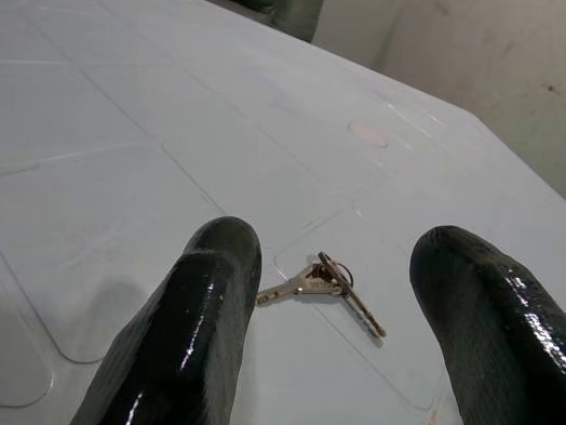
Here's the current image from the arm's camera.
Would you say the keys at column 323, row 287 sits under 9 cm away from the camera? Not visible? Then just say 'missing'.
No.
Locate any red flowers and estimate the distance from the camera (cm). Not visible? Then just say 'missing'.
missing
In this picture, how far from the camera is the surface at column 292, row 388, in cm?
18.2 cm.
